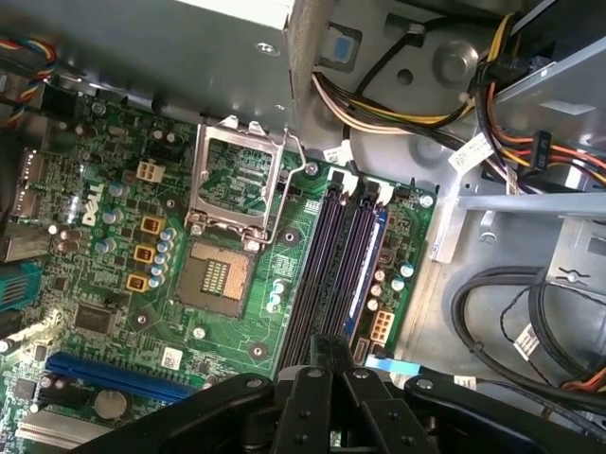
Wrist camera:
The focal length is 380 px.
Prompt: What distance is there between the point at [474, 90] and the point at [305, 277]?
(A) 108.7 cm
(B) 13.7 cm
(C) 27.3 cm
(D) 54.5 cm
Response: (B) 13.7 cm

Prompt: camera to the point at [474, 90] distance pls
(A) 4.3 cm
(B) 19.0 cm
(C) 2.0 cm
(D) 9.0 cm
Response: (B) 19.0 cm

Prompt: Is the point at [310, 99] at less than 9 cm from the camera?
(A) No
(B) Yes
Response: (A) No

Prompt: Tell me how far into the scene the point at [305, 277] sits, measured from the camera.
(A) 22.5 cm
(B) 43.4 cm
(C) 161.2 cm
(D) 83.6 cm
Response: (A) 22.5 cm

